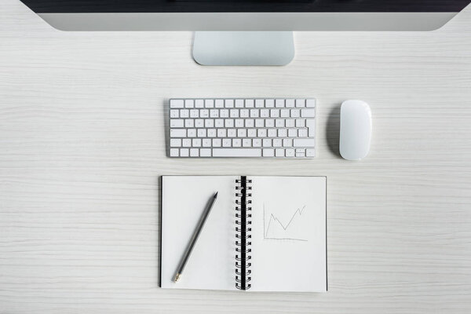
Q1. How much distance separates the camera from the notebook left page @ <210, 237>? Tell me briefly.
A1. Approximately 91.5 cm.

Q2. distance from camera to the spiral notebook @ <246, 232>? Tell me briefly.
A2. The spiral notebook @ <246, 232> sits about 90.8 cm away.

Q3. From the camera, how far is the silver monitor stand @ <243, 48>? Tell me briefly.
A3. Close to 88.7 cm.

